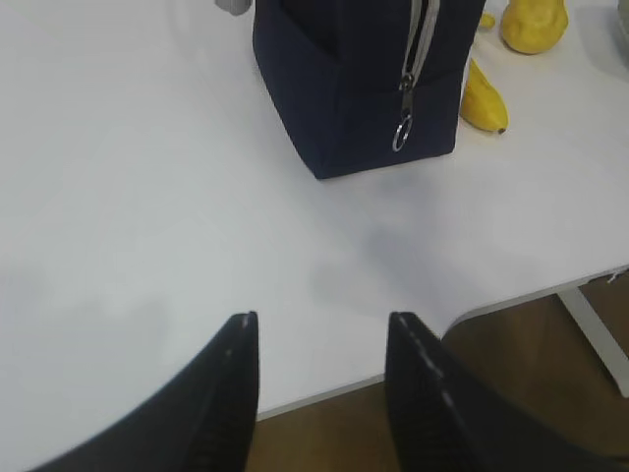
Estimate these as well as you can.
Compute the left/right, up/down and forward/back components of the move to the lunch bag at pixel (x=345, y=79), in the hand frame.
[A] right 0.019 metres / up 0.041 metres / forward 0.270 metres
[B] right 0.019 metres / down 0.041 metres / forward 0.270 metres
=> A
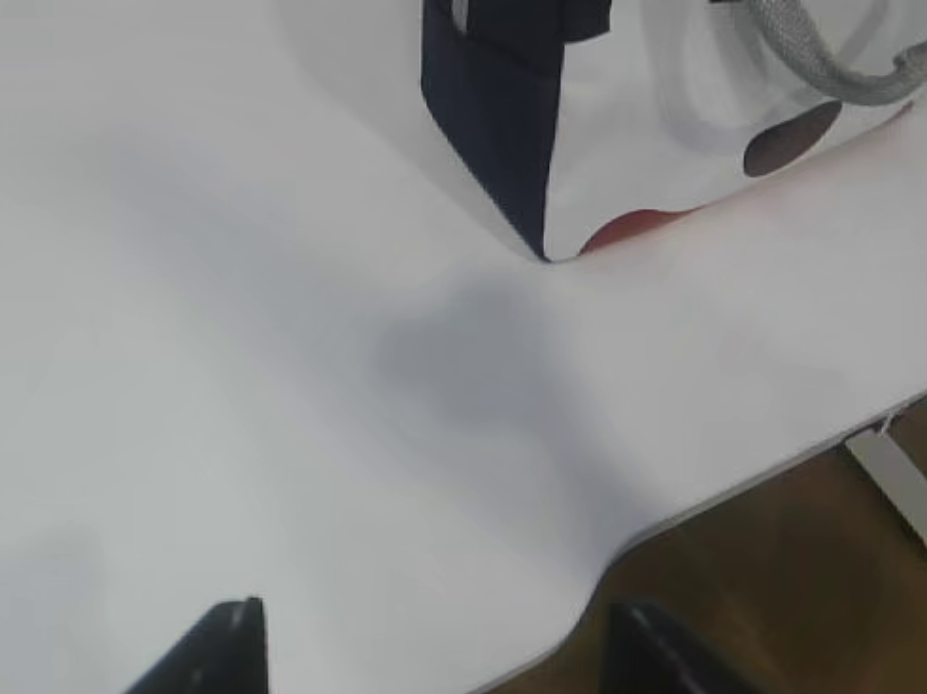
Compute the left/right, up/down and forward/back components of the move to the lunch bag at pixel (x=661, y=134), in the hand frame.
[A] right 0.105 metres / down 0.043 metres / forward 0.334 metres
[B] left 0.105 metres / up 0.043 metres / forward 0.334 metres
[C] right 0.105 metres / up 0.043 metres / forward 0.334 metres
[D] left 0.105 metres / down 0.043 metres / forward 0.334 metres
=> C
